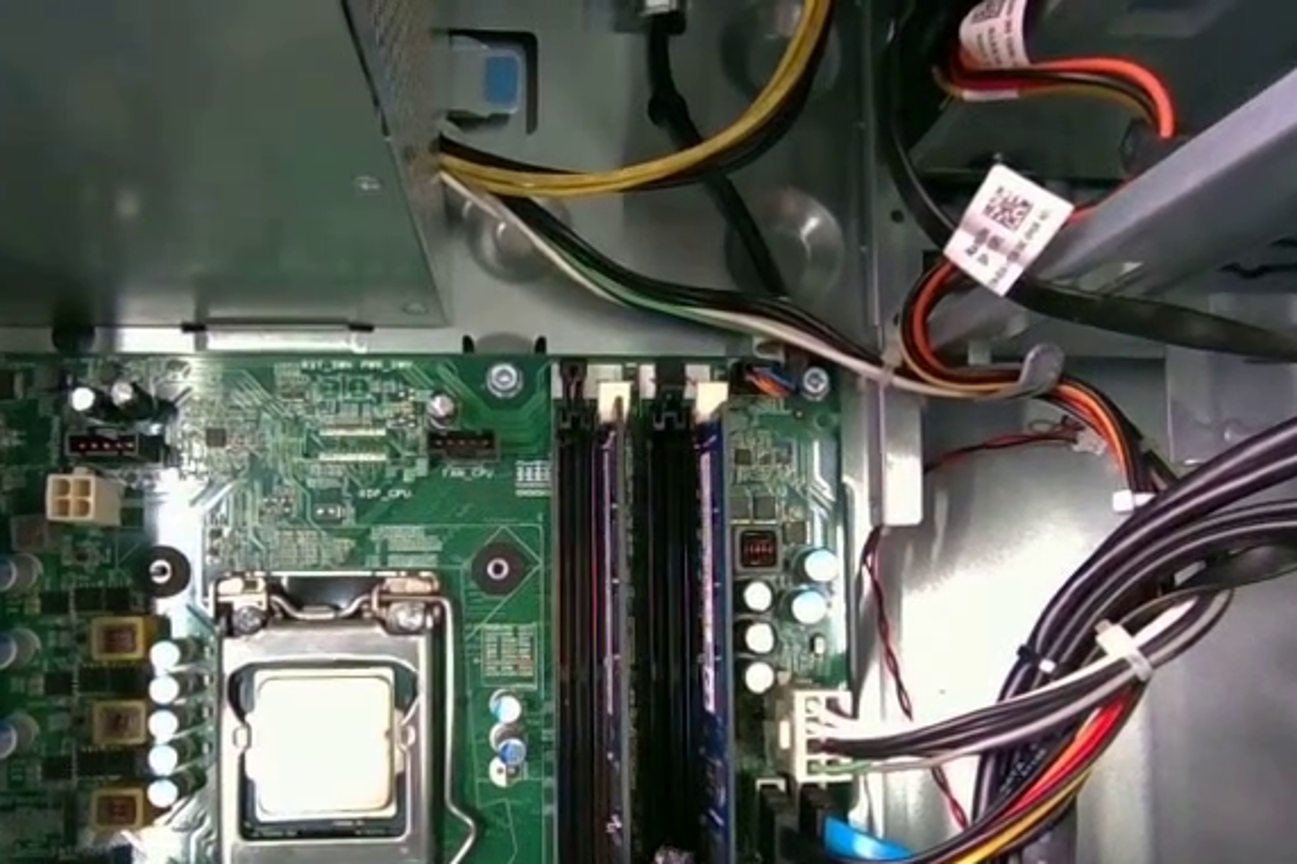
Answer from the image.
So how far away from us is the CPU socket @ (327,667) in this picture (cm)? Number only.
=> 20
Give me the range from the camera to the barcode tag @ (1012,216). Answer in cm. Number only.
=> 14
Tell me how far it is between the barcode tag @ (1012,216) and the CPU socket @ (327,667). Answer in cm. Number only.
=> 16
